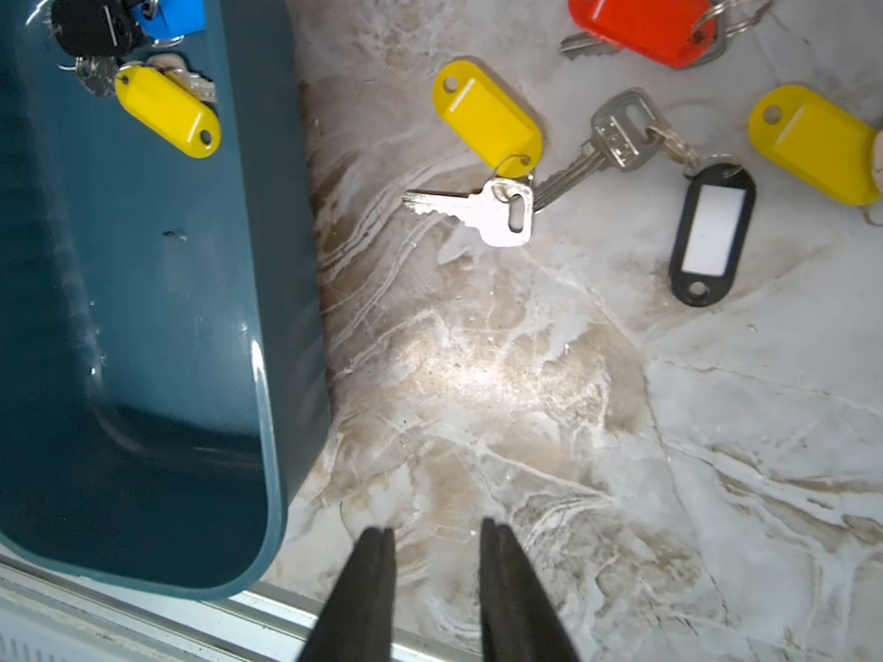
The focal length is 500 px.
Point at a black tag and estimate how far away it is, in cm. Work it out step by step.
Position in the image: (721, 193)
Endpoints: (679, 226), (743, 241)
Size in pixels = √((743 − 679)² + (241 − 226)²) = 66 px
True size ≈ 2.2 cm
Depth = focal length × true size / size in pixels = 500 × 2.2 / 66 = 16.7 cm
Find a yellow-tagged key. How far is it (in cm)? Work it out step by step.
Position in the image: (804, 132)
Endpoints: (757, 105), (872, 175)
Size in pixels = √((872 − 757)² + (175 − 105)²) = 135 px
True size ≈ 4.2 cm
Depth = focal length × true size / size in pixels = 500 × 4.2 / 135 = 15.6 cm
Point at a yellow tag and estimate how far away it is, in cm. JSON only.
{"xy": [151, 95], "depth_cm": 20.9}
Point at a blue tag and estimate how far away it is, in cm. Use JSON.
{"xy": [176, 19], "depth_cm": 20.1}
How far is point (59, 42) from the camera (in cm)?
21.9
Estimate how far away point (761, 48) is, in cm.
16.3
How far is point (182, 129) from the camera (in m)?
0.212
